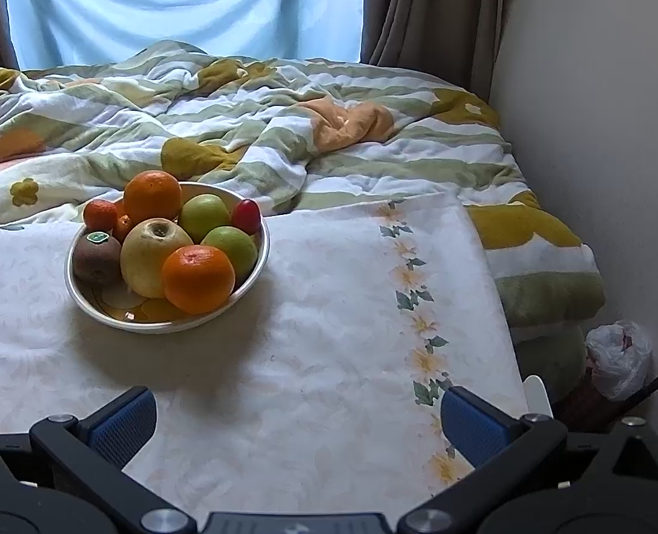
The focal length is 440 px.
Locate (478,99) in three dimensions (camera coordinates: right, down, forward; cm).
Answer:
(42.8, -47.4, 116.5)

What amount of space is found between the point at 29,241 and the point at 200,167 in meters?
0.413

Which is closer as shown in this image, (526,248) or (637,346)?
(526,248)

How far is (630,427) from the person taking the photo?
78 mm

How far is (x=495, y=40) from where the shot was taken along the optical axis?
1218mm

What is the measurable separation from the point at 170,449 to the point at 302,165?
25.66 inches

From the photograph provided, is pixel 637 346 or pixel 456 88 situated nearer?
pixel 637 346

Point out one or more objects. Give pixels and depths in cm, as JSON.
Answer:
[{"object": "large yellow apple", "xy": [156, 257], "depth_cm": 35.1}, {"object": "small red fruit", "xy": [246, 215], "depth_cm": 40.9}, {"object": "orange", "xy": [198, 279], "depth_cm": 32.2}, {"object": "kiwi", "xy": [97, 257], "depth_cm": 36.0}, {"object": "rumpled flowered quilt", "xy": [228, 107], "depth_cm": 102.9}, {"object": "small tangerine", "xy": [100, 214], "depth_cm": 39.0}]

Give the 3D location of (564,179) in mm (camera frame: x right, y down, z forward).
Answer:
(573, -215, 970)

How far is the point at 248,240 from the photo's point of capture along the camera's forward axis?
0.387 m

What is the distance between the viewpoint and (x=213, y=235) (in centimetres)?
38.0

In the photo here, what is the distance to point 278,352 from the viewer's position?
364 millimetres

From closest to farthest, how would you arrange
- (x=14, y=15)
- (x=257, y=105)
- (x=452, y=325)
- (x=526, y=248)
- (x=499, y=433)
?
1. (x=499, y=433)
2. (x=452, y=325)
3. (x=526, y=248)
4. (x=257, y=105)
5. (x=14, y=15)

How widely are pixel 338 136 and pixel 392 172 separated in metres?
0.142

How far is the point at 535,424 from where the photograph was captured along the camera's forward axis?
0.088m

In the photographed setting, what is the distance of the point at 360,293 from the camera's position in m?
0.416

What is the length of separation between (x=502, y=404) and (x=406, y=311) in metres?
0.122

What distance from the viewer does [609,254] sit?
0.815 m
